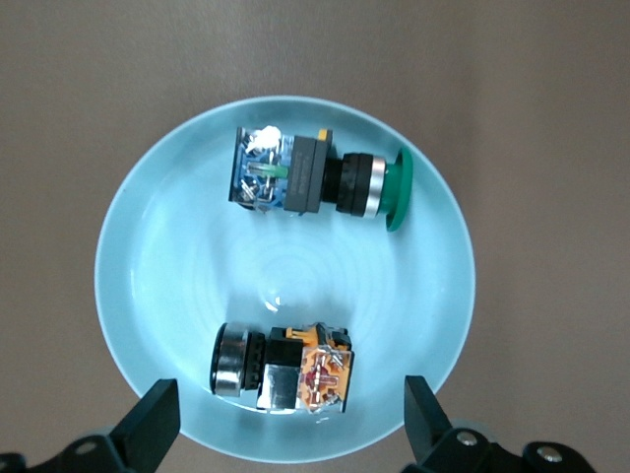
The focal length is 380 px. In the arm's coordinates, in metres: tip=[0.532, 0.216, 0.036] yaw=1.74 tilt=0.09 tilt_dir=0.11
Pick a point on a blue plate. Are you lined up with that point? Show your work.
Blue plate: at (178, 286)
Going straight down, the gripper lands at: (296, 362)
Error right in the picture ≈ -0.064 m
Error up in the picture ≈ 0.031 m
Picture right, in the arm's axes = (cos(yaw), sin(yaw)) = (cos(1.74), sin(1.74)) = (-0.168, 0.986)
Picture up, in the arm's axes = (-sin(yaw), cos(yaw)) = (-0.986, -0.168)
Move = error right × picture right + error up × picture up = -0.064 × (-0.168, 0.986) + 0.031 × (-0.986, -0.168) = (-0.020, -0.068) m
Target = tip + move = (0.532, 0.216) + (-0.020, -0.068) = (0.512, 0.148) m
Length of the move = √((-0.020)² + (-0.068)²) = 0.071 m
Lined up (within 0.02 m)? 0.071 ≥ 0.02, so no
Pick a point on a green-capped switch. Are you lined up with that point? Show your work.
Green-capped switch: at (315, 179)
Going straight down, the gripper lands at: (296, 362)
Error right in the picture ≈ 0.011 m
Error up in the picture ≈ 0.086 m
Picture right, in the arm's axes = (cos(yaw), sin(yaw)) = (cos(1.74), sin(1.74)) = (-0.168, 0.986)
Picture up, in the arm's axes = (-sin(yaw), cos(yaw)) = (-0.986, -0.168)
Move = error right × picture right + error up × picture up = 0.011 × (-0.168, 0.986) + 0.086 × (-0.986, -0.168) = (-0.087, -0.004) m
Target = tip + move = (0.532, 0.216) + (-0.087, -0.004) = (0.445, 0.212) m
Length of the move = √((-0.087)² + (-0.004)²) = 0.087 m
Lined up (within 0.02 m)? 0.087 ≥ 0.02, so no
